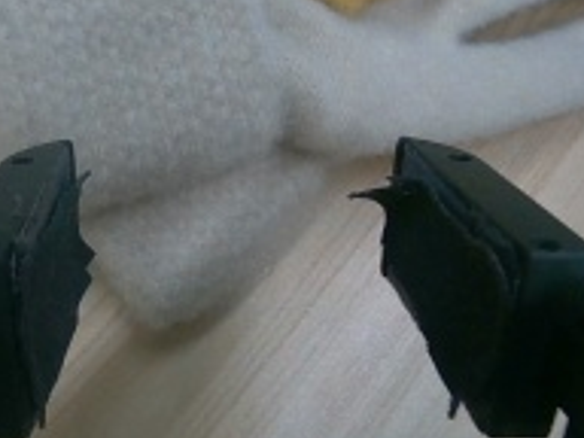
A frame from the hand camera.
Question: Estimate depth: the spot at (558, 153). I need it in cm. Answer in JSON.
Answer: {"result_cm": 17.7}

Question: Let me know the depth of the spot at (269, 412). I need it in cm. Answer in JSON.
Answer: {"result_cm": 13.8}

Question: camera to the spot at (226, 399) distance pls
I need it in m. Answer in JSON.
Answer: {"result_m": 0.136}

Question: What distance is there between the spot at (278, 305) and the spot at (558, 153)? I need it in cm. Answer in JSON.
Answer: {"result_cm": 8.4}

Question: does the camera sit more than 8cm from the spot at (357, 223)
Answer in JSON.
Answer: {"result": true}

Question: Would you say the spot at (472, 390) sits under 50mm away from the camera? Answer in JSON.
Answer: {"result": false}

